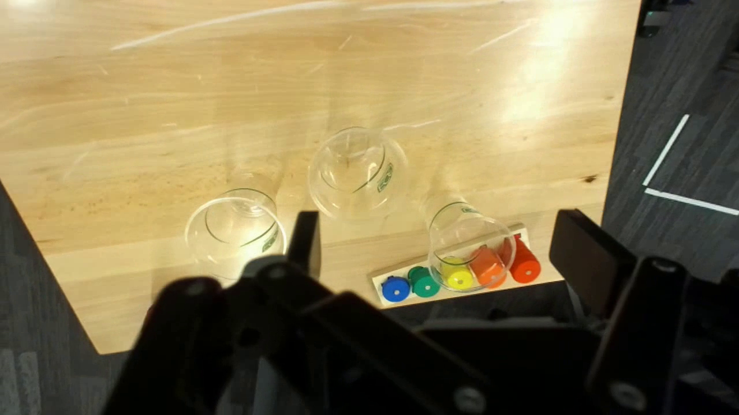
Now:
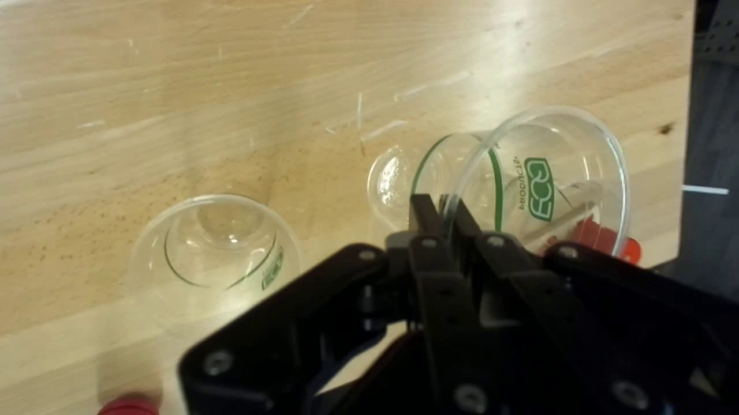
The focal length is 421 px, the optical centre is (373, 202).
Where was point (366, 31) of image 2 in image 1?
[359, 84]
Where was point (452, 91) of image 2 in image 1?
[418, 132]
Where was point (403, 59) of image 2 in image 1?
[384, 106]
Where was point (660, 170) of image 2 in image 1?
[581, 209]
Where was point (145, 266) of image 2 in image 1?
[190, 218]
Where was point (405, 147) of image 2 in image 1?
[379, 165]
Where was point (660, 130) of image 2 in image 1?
[585, 179]
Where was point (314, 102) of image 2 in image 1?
[317, 127]
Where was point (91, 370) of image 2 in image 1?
[149, 278]
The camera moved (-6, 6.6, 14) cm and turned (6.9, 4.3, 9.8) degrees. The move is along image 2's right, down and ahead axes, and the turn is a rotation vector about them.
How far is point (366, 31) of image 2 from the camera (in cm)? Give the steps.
Same point in image 1: (359, 84)
Lens distortion: small
Without the rotation = (359, 84) rotated by (-6.9, -4.3, -9.8) degrees = (313, 143)
Disparity in y = 143 - 31 = 112 px
Pixels from centre = 143 - 202 = -59 px
Depth = (focal length * move down - pixels from centre * move ahead) / disparity = (421 * 6.6 - (-59) * 14) / 112 = (2778.6 - (-826)) / 112 = 3604.6 / 112 = 32.2 cm
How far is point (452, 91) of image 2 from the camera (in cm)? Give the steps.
Same point in image 1: (418, 132)
Lens distortion: small
Without the rotation = (418, 132) rotated by (-6.9, -4.3, -9.8) degrees = (378, 179)
Disparity in y = 179 - 91 = 88 px
Pixels from centre = 179 - 202 = -23 px
Depth = (focal length * move down - pixels from centre * move ahead) / disparity = (421 * 6.6 - (-23) * 14) / 88 = (2778.6 - (-322)) / 88 = 3100.6 / 88 = 35.2 cm
